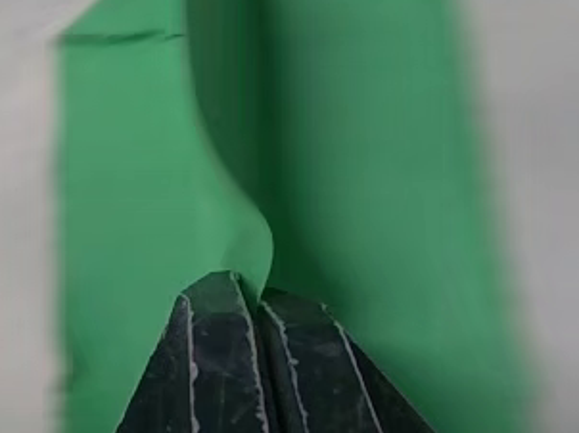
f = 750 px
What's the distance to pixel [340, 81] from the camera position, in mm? 117
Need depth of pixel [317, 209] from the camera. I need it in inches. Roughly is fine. 4
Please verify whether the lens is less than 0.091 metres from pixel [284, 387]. yep
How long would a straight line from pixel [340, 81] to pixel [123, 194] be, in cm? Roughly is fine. 4
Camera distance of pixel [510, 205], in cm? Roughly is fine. 12
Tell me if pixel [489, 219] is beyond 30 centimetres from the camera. nope
